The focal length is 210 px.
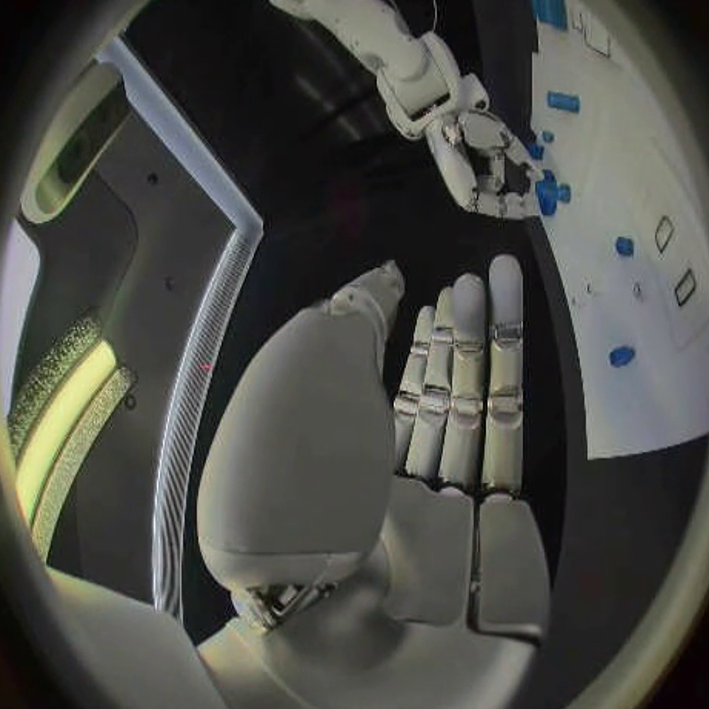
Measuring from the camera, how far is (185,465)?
108.4cm

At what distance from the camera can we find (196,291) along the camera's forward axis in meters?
1.205

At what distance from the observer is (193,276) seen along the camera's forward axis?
3.862 feet

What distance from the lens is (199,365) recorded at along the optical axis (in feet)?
4.027

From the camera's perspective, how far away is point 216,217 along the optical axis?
4.216 feet

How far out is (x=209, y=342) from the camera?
4.252ft

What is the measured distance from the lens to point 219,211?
4.262 feet

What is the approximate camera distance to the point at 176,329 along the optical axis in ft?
3.593

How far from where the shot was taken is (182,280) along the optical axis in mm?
1111
